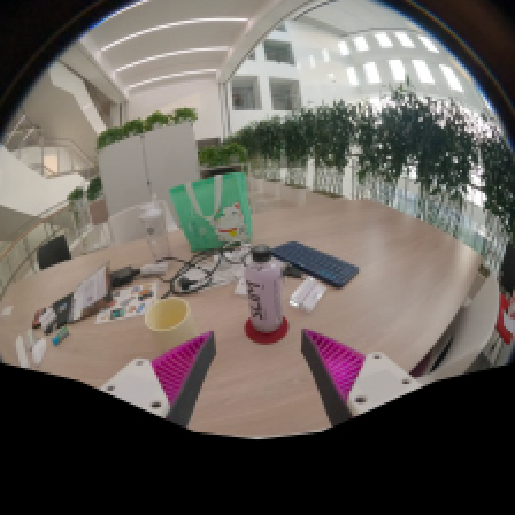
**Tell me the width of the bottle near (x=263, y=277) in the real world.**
5.9 centimeters

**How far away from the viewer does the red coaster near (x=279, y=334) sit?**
37.7 centimeters

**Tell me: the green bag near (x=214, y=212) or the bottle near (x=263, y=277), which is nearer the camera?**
The bottle

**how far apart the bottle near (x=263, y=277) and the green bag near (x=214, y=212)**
42.0 centimeters

